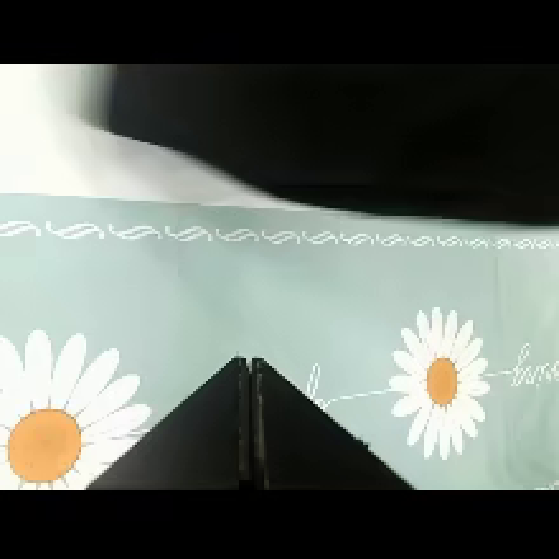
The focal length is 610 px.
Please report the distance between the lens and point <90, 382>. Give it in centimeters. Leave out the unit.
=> 32.7
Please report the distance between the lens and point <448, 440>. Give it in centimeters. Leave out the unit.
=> 48.9
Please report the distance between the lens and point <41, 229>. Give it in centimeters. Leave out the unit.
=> 32.0
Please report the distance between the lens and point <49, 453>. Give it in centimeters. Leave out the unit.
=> 31.1
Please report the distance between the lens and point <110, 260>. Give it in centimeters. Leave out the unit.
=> 34.0
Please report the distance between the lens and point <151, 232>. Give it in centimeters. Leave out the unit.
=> 35.6
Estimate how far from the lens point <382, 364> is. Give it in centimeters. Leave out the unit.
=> 45.5
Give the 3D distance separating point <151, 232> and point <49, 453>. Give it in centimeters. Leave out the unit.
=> 13.3
